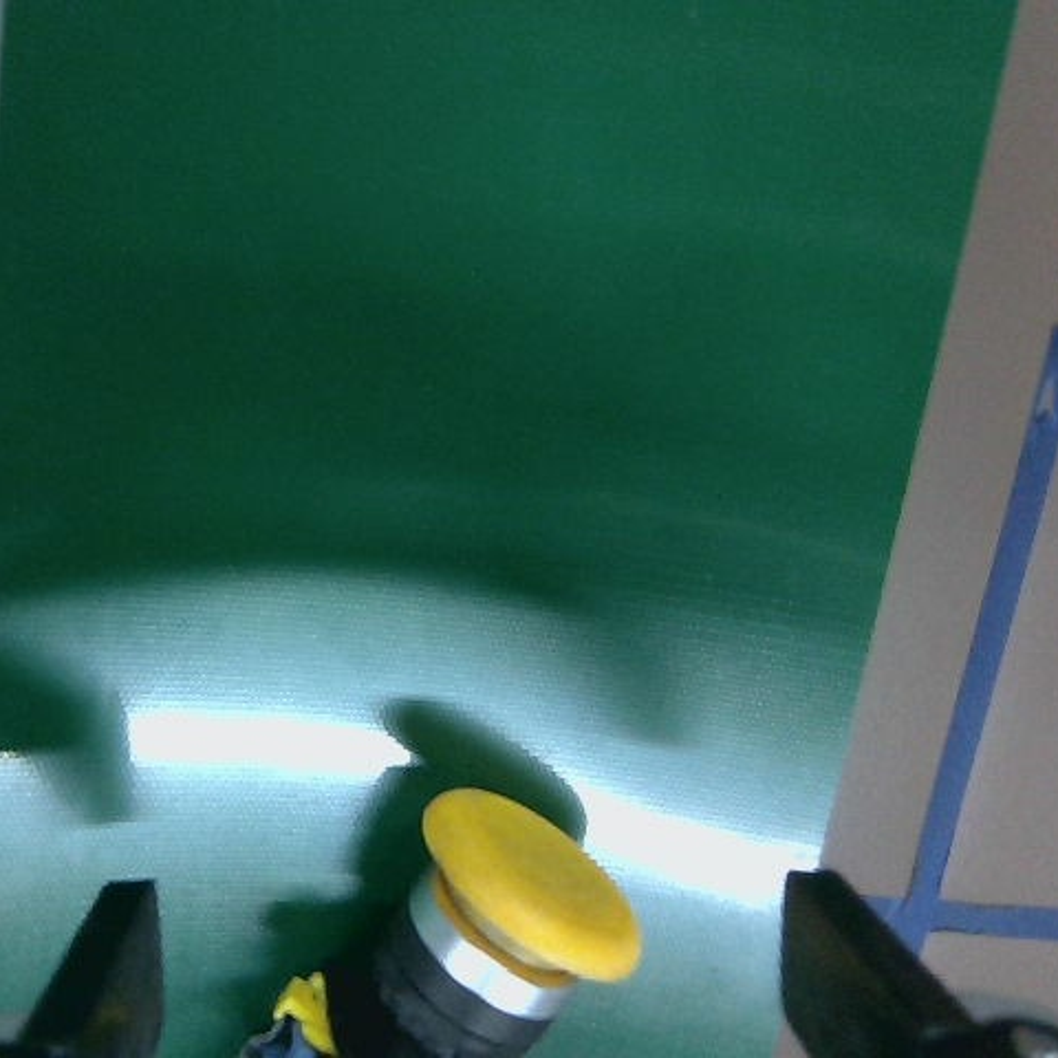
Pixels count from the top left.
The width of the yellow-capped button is 0.02 m.
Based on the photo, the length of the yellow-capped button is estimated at 0.04 m.
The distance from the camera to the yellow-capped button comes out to 0.16 m.
